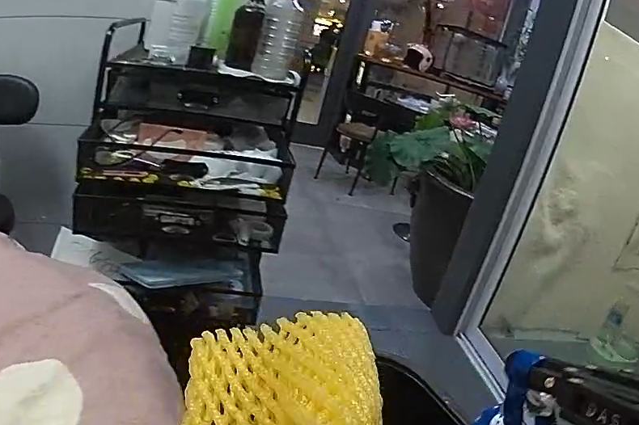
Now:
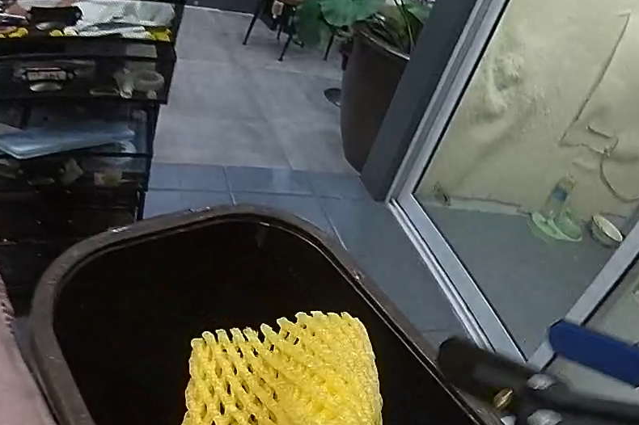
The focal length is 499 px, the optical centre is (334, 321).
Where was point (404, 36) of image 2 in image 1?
[467, 174]
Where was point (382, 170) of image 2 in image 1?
[451, 304]
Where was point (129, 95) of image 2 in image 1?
[245, 243]
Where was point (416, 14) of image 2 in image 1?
[478, 153]
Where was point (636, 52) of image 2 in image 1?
out of view
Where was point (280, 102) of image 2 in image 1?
[352, 237]
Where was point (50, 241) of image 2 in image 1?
hidden
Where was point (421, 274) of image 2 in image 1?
[487, 402]
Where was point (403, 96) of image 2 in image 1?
[468, 235]
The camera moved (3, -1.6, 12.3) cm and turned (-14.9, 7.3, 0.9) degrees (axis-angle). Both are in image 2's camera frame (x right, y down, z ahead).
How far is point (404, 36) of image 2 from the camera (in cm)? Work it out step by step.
Same point in image 1: (467, 174)
Lens distortion: too large to triangulate
Depth by eye: about 186.3 cm
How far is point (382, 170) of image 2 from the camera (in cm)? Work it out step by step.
Same point in image 1: (451, 304)
Lens distortion: small
Without the rotation = (451, 304) rotated by (14.9, -7.3, -0.9) degrees = (388, 170)
Shift in x = 388 - 382 = 6 px, too small to triangulate
Depth by eye: about 168.4 cm
